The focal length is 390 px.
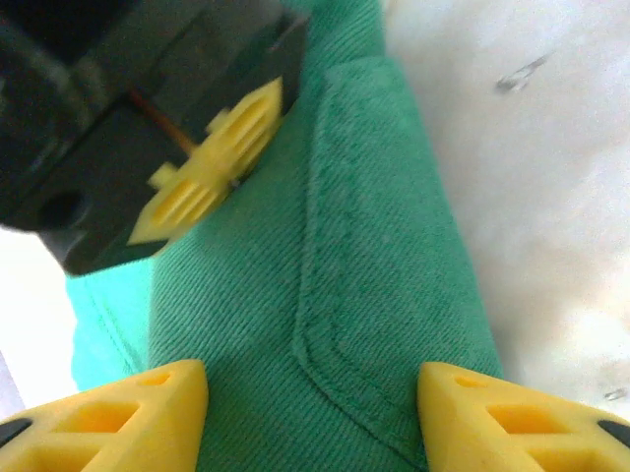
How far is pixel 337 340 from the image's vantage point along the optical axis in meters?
0.09

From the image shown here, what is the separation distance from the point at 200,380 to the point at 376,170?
0.222ft

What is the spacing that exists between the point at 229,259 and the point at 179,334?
0.02 m

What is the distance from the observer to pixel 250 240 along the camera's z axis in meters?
0.10

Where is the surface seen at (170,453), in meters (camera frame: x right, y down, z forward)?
(-0.026, 0.041, 0.073)

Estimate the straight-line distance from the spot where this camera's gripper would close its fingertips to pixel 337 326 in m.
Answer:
0.01

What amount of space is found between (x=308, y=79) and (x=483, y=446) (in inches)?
3.59

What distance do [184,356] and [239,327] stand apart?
16mm

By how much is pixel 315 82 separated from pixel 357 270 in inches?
2.02

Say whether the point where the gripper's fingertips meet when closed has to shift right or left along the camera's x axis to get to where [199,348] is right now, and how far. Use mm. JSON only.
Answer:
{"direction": "left", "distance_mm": 28}

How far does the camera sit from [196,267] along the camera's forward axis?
10.0 centimetres

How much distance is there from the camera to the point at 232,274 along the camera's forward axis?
0.10m

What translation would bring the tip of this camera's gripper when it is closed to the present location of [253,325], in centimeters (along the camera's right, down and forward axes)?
(-1.4, -1.3, 0.1)

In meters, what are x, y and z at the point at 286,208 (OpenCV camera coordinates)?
(-0.005, -0.008, 0.098)

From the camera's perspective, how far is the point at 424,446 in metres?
0.09

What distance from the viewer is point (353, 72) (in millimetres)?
104

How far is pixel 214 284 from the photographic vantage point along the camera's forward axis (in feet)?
0.32

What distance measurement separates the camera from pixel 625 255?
3.60 inches

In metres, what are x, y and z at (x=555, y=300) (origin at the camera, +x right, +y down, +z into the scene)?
(0.066, 0.016, 0.102)

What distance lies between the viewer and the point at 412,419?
0.307ft
